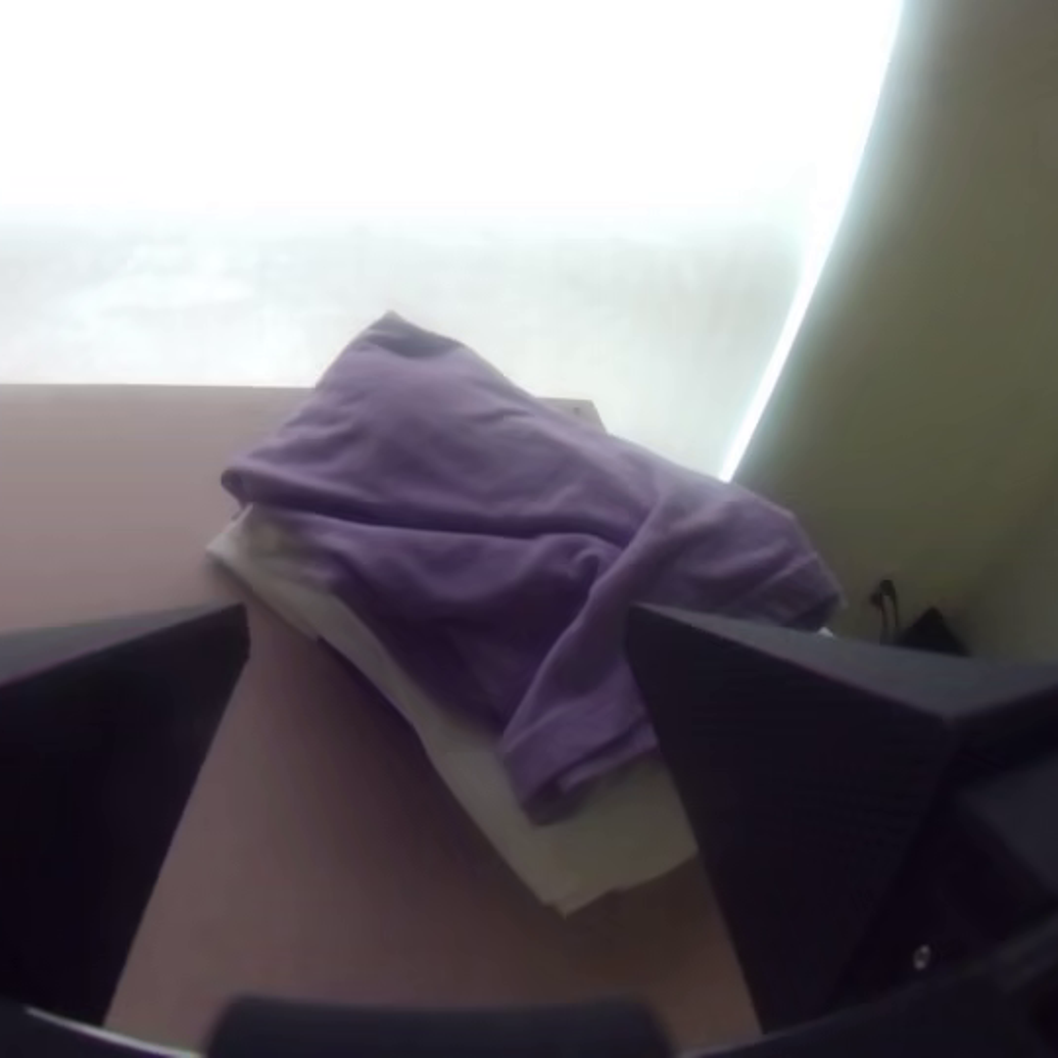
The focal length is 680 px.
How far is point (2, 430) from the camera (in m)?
0.502
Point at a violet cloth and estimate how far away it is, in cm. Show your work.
Pixel: (496, 524)
Edge pixels: (398, 659), (629, 444)
Size in the image = √((629 - 398)² + (659 - 444)²) = 316 px
Physical size ≈ 14.8 cm
Distance = focal length × physical size / size in the image = 680 × 14.8 / 316 = 31.8 cm
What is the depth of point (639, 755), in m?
0.226
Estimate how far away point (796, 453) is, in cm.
91.2
